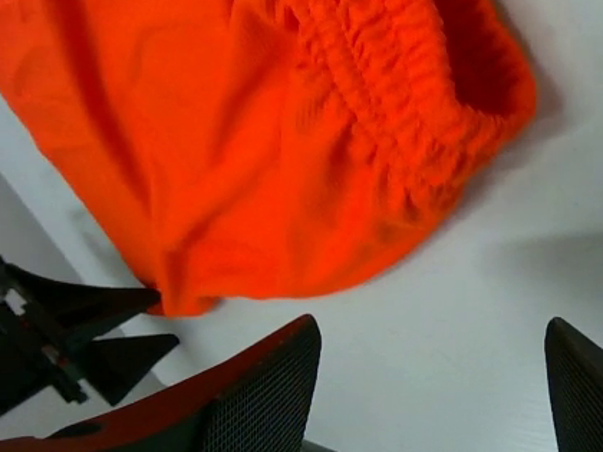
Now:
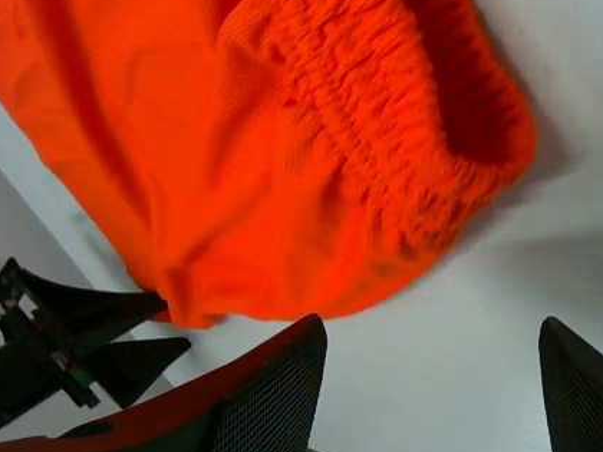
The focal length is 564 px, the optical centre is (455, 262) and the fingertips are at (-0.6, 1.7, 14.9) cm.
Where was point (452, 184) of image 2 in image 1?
[459, 133]
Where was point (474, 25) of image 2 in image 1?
out of view
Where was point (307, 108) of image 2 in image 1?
[319, 69]
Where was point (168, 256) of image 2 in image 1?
[167, 237]
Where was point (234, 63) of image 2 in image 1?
[247, 32]
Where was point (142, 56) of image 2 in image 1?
[151, 34]
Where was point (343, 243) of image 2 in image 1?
[348, 209]
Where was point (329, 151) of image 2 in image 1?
[339, 110]
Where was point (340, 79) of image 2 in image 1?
[353, 38]
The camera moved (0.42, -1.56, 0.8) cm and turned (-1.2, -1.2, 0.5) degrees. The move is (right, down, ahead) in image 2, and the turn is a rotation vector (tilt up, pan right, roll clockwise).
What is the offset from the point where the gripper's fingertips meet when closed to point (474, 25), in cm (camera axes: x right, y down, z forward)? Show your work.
Match in image 1: out of view, so can't triangulate
Depth ≈ 13.1 cm
Right of the camera = (x − centre x) × depth / focal length = (474 − 455) × 13.1 / 564 = 0.4 cm
Down from the camera = (y − centre y) × depth / focal length = (25 − 262) × 13.1 / 564 = -5.5 cm
From the fingertips = (right, down, depth) − fingertips = (0.4, -5.5, 13.1) − (-0.6, 1.7, 14.9) = (1.0, -7.2, -1.8) cm
Is that point where the fingertips would close? no
